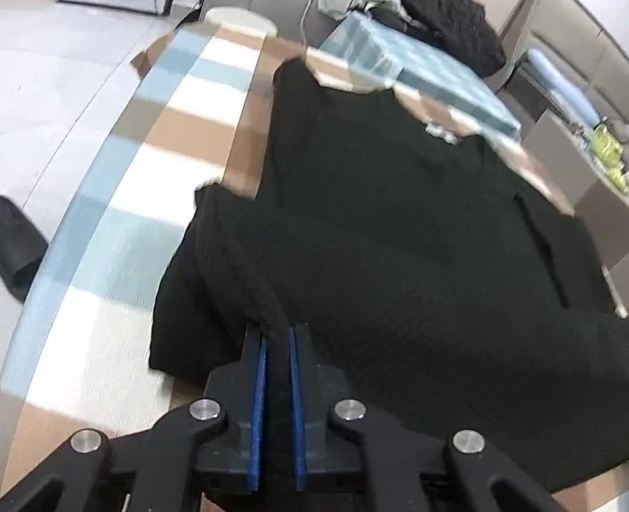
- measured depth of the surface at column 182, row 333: 17.3 cm
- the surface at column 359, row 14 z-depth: 157.7 cm
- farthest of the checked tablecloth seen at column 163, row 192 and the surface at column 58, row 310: the checked tablecloth seen at column 163, row 192
